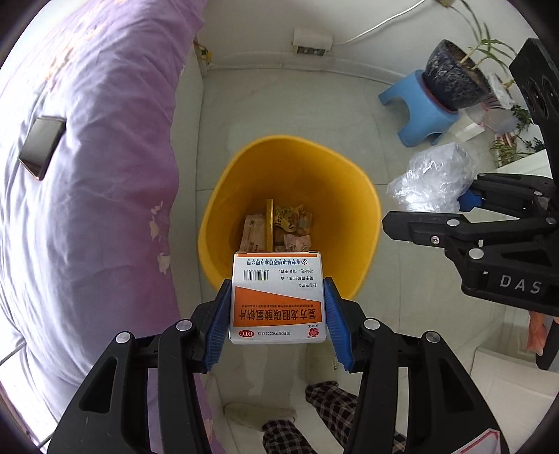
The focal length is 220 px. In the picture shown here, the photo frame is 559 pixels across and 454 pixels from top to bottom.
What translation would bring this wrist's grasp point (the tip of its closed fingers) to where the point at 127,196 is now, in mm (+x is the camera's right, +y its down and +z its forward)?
(-152, -69, 46)

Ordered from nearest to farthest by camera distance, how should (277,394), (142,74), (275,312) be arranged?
1. (275,312)
2. (142,74)
3. (277,394)

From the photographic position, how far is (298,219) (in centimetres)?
45.5

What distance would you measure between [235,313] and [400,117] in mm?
987

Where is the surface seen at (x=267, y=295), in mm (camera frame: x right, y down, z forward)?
(-6, 34, 108)

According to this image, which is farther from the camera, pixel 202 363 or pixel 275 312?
pixel 275 312

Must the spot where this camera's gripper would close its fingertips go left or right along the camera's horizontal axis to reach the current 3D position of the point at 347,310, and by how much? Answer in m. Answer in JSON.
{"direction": "right", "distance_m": 0.031}

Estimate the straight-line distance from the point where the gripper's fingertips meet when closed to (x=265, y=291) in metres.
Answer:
0.02

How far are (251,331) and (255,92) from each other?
0.80 m

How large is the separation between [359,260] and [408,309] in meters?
0.57

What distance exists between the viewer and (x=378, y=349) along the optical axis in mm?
61

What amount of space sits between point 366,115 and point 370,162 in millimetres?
219

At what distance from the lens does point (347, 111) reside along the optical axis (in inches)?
27.54

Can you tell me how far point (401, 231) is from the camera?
0.364 feet

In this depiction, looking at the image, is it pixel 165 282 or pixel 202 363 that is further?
pixel 165 282

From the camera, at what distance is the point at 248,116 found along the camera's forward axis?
25.86 inches

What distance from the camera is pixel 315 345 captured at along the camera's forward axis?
22.46 inches

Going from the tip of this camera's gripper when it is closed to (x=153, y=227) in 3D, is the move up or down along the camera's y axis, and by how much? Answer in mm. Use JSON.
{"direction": "up", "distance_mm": 38}

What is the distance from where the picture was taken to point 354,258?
29.0 centimetres

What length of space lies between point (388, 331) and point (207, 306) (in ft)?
0.26

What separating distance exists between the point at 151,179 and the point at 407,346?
10.49 inches

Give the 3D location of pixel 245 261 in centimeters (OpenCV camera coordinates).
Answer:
(-1.8, 1.7, 11.8)

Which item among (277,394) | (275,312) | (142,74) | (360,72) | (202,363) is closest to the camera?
(202,363)

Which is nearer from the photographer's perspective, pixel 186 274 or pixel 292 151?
pixel 292 151

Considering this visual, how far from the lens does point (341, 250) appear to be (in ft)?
1.13

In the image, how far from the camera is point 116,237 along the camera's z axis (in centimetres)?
16.3

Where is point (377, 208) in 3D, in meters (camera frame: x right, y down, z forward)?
(0.130, -0.029, 0.259)
